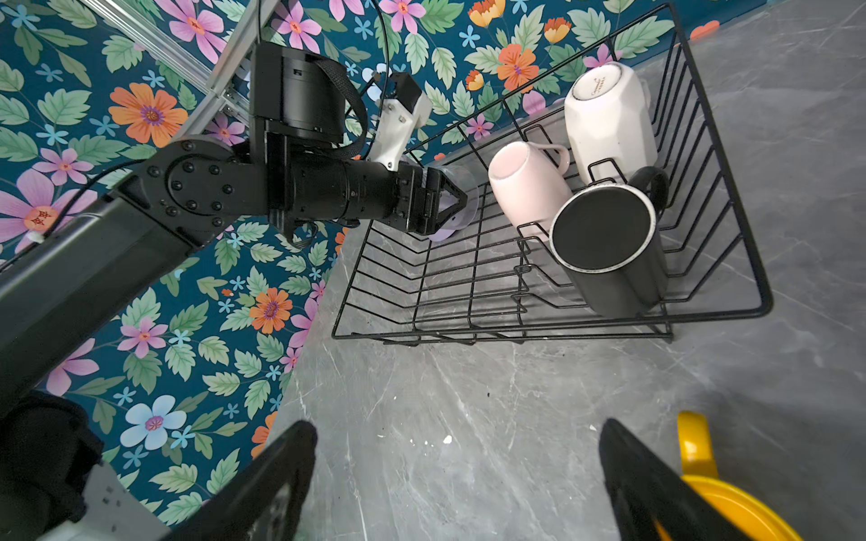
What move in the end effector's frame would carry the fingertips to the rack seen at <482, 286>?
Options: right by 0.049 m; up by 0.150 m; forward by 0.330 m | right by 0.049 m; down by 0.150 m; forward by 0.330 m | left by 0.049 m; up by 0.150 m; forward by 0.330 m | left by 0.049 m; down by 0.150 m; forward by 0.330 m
right by 0.049 m; down by 0.150 m; forward by 0.330 m
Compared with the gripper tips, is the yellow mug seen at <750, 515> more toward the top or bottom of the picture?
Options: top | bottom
bottom
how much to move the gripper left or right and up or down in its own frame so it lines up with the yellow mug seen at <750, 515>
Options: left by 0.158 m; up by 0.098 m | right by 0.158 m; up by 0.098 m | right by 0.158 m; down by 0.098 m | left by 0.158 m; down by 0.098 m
right by 0.158 m; down by 0.098 m
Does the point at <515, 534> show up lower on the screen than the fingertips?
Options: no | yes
yes
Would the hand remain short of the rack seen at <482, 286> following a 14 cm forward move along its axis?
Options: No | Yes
Yes
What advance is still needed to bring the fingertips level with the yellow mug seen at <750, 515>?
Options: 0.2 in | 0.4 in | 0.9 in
0.9 in
